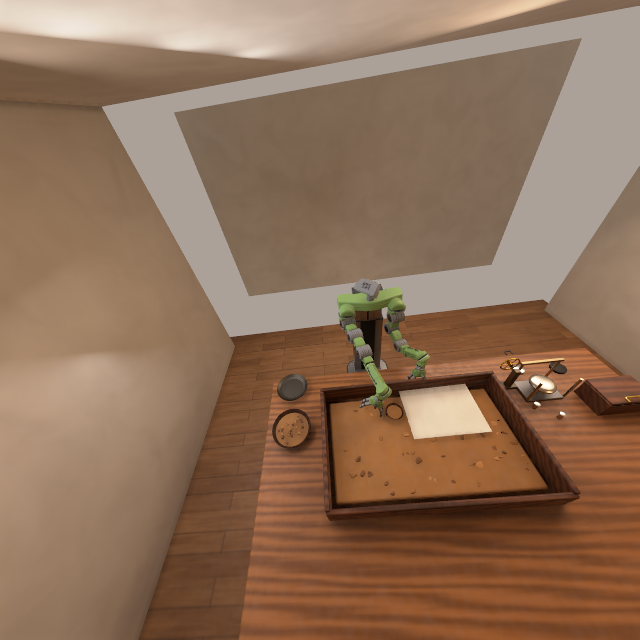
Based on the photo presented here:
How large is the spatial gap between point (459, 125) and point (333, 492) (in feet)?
13.650

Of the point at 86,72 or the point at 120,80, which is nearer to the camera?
the point at 86,72

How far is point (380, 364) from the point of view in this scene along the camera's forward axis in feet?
8.537

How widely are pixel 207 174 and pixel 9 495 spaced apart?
350.3cm

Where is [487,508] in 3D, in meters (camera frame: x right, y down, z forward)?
(0.868, 0.977, 1.188)

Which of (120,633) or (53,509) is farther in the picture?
(120,633)

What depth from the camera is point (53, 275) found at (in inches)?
51.05

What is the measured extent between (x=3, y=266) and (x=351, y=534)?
2.196 meters

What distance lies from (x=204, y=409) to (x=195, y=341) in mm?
762

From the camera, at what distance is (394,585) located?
42.16 inches

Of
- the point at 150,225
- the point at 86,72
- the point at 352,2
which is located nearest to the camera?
the point at 352,2

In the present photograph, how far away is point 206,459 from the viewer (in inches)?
91.27

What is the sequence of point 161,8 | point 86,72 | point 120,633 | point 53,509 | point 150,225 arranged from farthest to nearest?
1. point 150,225
2. point 120,633
3. point 53,509
4. point 86,72
5. point 161,8

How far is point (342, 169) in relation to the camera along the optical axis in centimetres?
316.3

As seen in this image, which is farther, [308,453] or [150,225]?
[150,225]

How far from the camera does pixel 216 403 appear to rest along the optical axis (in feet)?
9.151

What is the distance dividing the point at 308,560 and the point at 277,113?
407.2cm

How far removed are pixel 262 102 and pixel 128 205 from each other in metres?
2.031

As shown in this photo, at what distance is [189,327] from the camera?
2.456m

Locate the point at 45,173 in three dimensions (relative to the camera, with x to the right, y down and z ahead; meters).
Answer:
(-1.579, -0.843, 1.318)

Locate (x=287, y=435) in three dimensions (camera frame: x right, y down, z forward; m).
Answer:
(-0.227, 0.808, 1.603)

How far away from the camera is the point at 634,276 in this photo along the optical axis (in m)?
2.234

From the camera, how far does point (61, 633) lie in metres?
1.148
